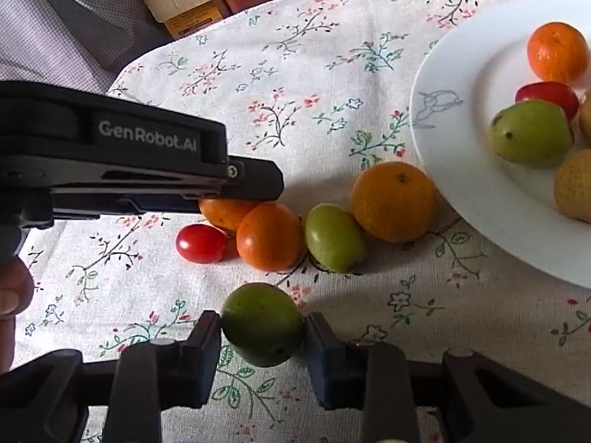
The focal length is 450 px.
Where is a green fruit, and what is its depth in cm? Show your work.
Position in the image: (264, 324)
Edges: (234, 290), (290, 356)
Apparent span = sqrt((290 - 234)**2 + (356 - 290)**2) = 87 px
True span ~ 2.8 cm
Depth = focal length * true span / apparent span = 450 * 2.8 / 87 = 14.5 cm
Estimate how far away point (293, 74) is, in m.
0.298
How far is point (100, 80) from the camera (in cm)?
52.9
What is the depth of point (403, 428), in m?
0.063
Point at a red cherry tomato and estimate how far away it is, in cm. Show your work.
Position in the image: (197, 242)
Edges: (201, 224), (201, 263)
Apparent span = 263 - 224 = 39 px
True span ~ 1.9 cm
Depth = focal length * true span / apparent span = 450 * 1.9 / 39 = 21.9 cm
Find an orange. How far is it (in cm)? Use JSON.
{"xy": [394, 199], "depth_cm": 16.6}
